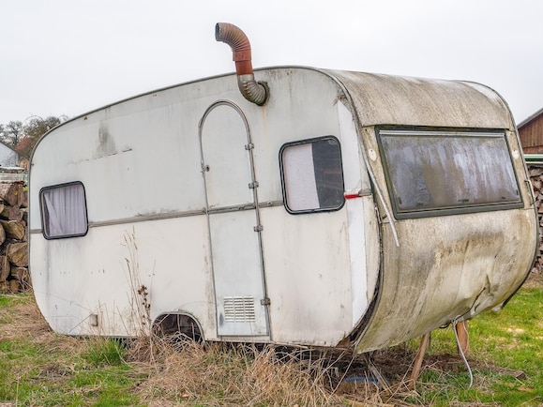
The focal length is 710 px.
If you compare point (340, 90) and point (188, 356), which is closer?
point (340, 90)

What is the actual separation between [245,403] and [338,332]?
0.93 m

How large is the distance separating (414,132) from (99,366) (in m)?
3.79

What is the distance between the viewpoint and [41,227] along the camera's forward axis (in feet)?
27.4

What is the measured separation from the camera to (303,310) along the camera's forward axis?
5721mm

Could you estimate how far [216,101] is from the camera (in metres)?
6.38

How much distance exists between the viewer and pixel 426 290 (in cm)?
555

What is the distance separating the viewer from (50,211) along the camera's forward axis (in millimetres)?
8249

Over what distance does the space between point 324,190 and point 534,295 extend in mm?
6989

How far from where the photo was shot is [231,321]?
6253 mm

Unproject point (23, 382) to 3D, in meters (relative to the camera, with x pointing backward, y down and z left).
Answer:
(-6.57, 1.65, 2.28)

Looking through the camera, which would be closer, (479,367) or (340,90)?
(340,90)

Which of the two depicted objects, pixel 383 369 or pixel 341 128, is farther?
pixel 383 369

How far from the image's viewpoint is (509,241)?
20.5 feet

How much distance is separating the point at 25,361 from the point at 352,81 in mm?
4441

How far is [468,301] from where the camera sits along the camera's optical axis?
6083 mm

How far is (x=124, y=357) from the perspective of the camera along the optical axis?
7185mm

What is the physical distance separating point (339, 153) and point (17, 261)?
8.73 metres

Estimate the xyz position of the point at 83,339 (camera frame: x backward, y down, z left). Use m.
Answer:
(-7.65, 1.47, 2.01)

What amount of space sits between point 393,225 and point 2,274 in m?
9.16

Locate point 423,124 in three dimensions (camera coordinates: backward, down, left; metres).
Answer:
(-5.92, -0.66, -1.27)
